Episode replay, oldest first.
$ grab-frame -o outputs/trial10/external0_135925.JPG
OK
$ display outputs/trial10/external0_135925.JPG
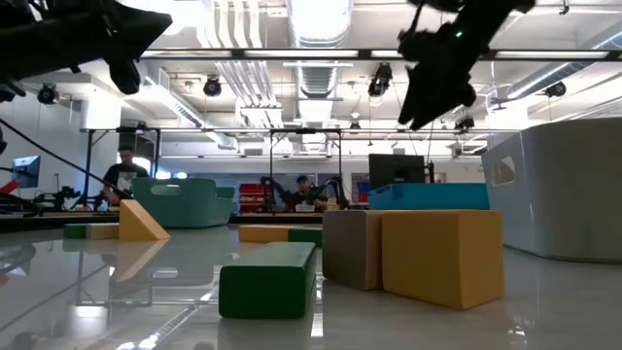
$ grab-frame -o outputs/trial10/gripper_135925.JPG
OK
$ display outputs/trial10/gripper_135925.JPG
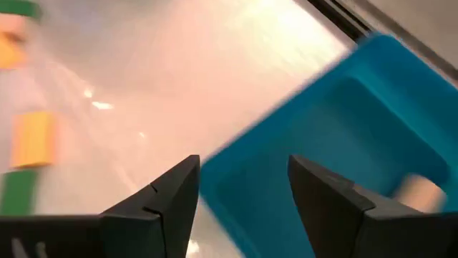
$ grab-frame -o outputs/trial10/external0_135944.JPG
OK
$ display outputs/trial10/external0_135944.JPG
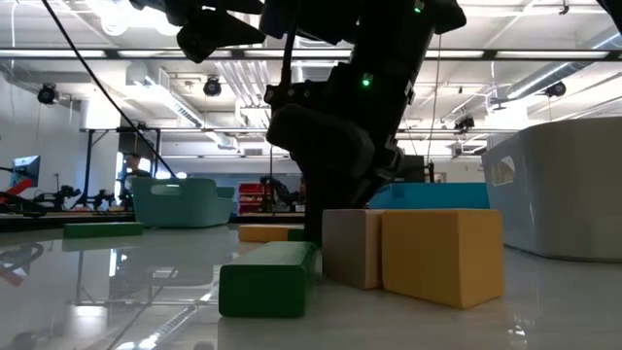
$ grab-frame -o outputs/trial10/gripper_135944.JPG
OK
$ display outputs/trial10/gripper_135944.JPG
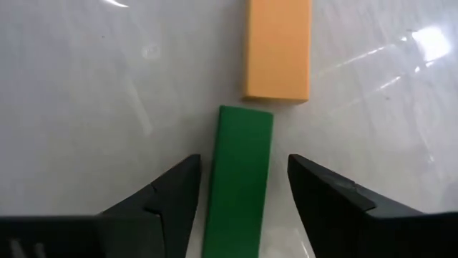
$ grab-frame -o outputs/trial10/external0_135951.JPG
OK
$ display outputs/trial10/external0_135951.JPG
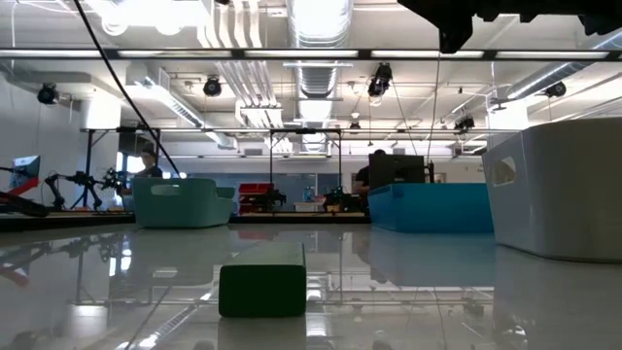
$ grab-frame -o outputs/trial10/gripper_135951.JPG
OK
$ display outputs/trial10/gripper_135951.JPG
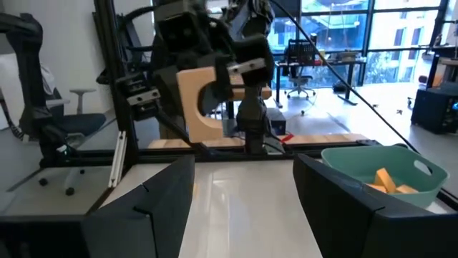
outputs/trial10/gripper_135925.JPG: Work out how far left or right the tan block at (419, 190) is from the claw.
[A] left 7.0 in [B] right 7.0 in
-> B
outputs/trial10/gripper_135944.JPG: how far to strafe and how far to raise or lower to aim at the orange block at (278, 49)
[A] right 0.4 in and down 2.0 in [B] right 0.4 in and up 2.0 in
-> B
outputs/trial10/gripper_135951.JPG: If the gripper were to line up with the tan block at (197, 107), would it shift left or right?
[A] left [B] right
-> A
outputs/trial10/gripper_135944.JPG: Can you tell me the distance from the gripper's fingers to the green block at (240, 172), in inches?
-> 0.8 in
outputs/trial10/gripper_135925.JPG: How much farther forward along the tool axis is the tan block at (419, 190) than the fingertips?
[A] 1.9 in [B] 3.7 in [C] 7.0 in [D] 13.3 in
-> B
